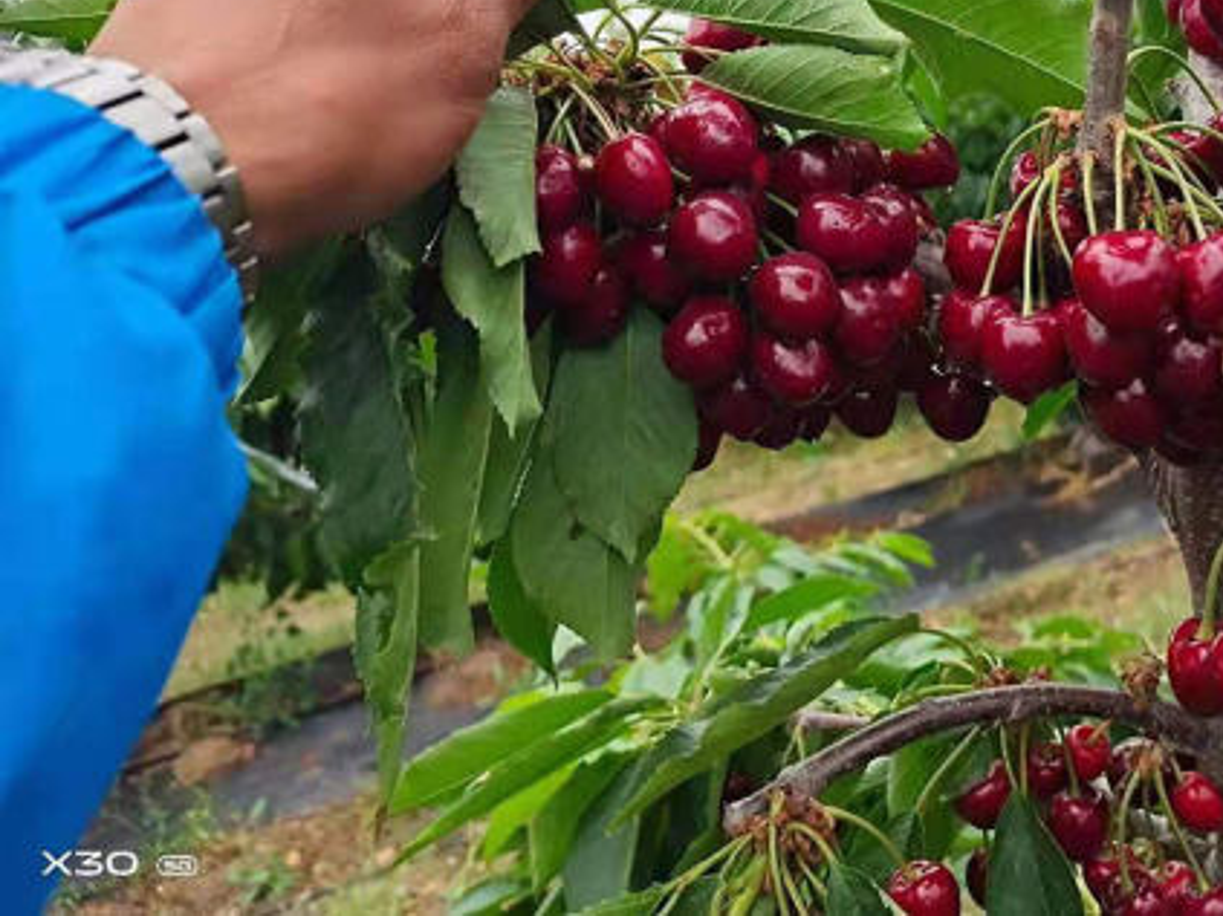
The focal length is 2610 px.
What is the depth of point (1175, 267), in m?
0.601
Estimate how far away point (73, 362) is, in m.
0.490
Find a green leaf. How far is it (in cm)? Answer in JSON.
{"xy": [952, 4], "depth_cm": 65.4}
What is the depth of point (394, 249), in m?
0.604
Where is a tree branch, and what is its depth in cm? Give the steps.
Pixel: (955, 718)
Edges: (724, 810), (1192, 718)
Span in the image = sqrt((1192 - 724)^2 + (810 - 718)^2) = 477 px
Physical span ≈ 13.0 cm
Depth = focal length * physical span / span in the image = 2610 * 13.0 / 477 = 71.1 cm
